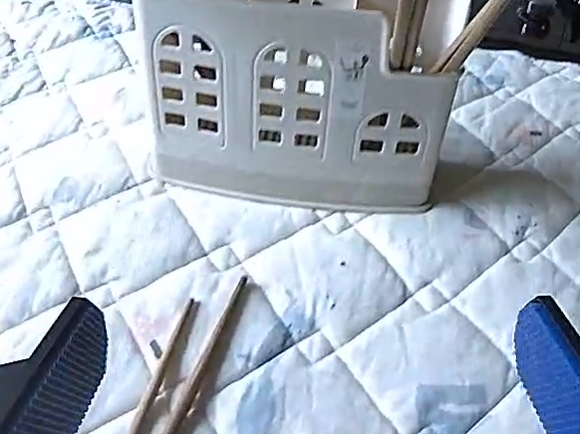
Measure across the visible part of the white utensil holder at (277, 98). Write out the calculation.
Real size ≈ 18.4 cm
Opposite edges: (144, 68), (453, 95)
Size in pixels = √((453 − 144)² + (95 − 68)²) = 310 px
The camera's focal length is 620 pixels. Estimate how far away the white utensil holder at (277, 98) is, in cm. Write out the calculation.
Distance = focal length × real size / size in pixels = 620 × 18.4 / 310 = 36.8 cm
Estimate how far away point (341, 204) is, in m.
0.402
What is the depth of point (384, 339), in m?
0.323
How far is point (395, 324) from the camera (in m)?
0.332
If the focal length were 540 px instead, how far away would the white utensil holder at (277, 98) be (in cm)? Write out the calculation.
Distance = focal length × real size / size in pixels = 540 × 18.4 / 310 = 32.1 cm
